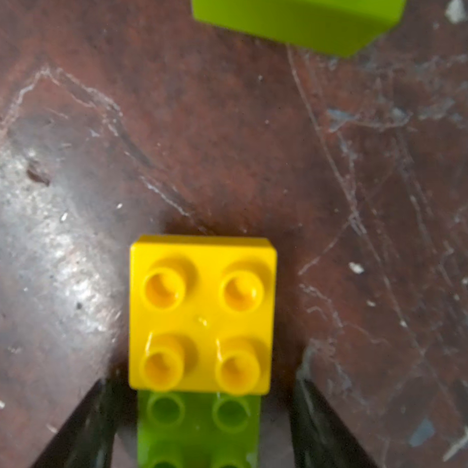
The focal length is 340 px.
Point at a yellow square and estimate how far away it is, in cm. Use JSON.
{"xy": [203, 281], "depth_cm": 7.3}
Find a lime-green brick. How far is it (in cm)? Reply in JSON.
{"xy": [196, 429], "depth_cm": 8.1}
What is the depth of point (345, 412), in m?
0.097
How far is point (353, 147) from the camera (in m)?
0.089
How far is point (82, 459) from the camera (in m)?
0.072
